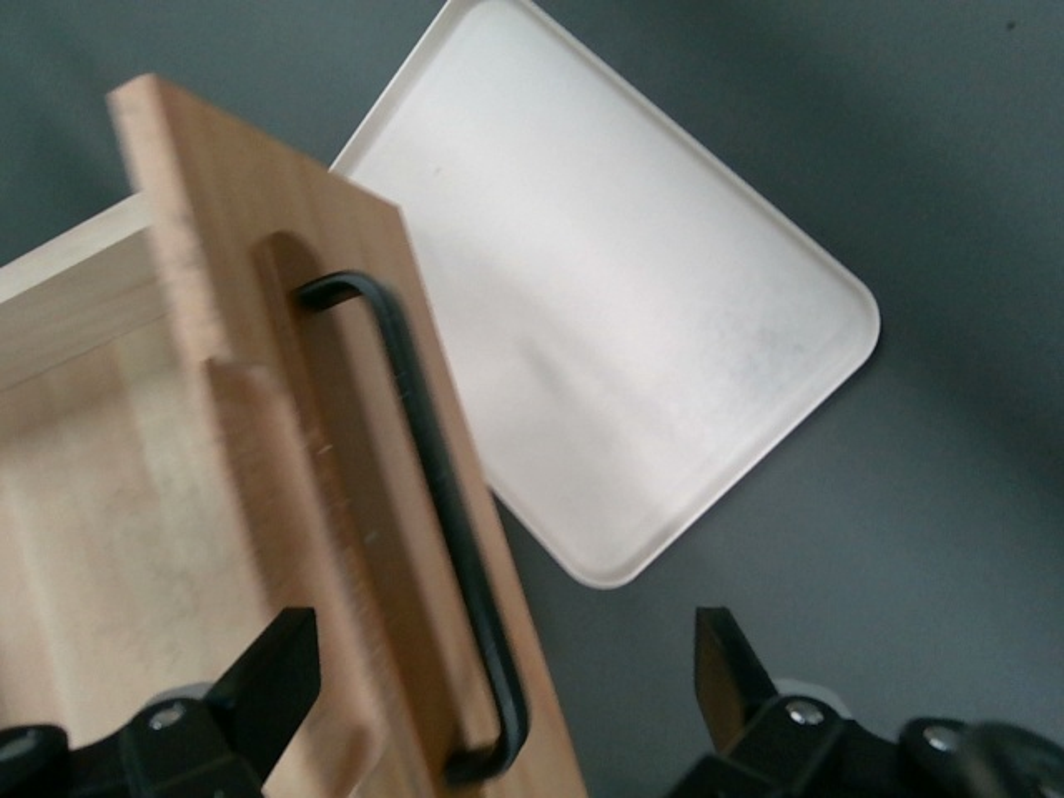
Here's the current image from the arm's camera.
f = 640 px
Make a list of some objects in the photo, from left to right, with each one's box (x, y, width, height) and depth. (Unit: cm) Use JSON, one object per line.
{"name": "wooden drawer", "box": [0, 76, 584, 722], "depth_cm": 27.1}
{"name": "white tray", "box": [334, 0, 545, 587], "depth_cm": 44.1}

